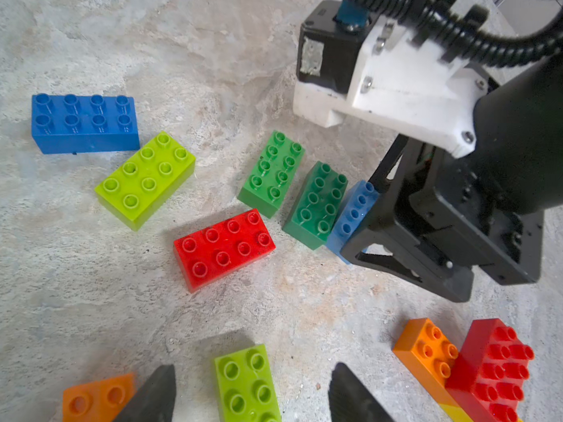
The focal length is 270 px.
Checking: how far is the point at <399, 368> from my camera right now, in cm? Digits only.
20.4
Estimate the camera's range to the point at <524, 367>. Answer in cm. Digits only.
19.6
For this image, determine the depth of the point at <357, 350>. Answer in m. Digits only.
0.196
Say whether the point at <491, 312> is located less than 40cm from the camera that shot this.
yep
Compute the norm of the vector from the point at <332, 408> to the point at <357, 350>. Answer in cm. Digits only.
11.5
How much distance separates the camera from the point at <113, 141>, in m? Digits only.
0.177
